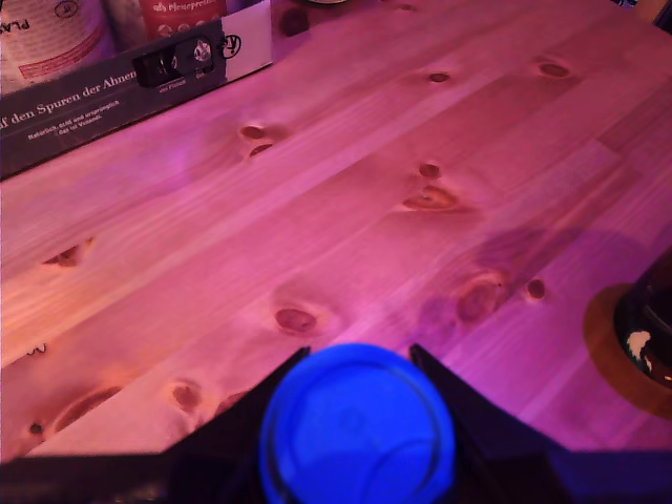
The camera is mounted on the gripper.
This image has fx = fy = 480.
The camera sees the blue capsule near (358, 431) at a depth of 8 cm.
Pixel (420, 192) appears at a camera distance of 33 cm.
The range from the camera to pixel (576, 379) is 27 cm.
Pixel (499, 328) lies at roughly 28 cm from the camera.
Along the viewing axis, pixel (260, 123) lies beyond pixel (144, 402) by 11 cm.
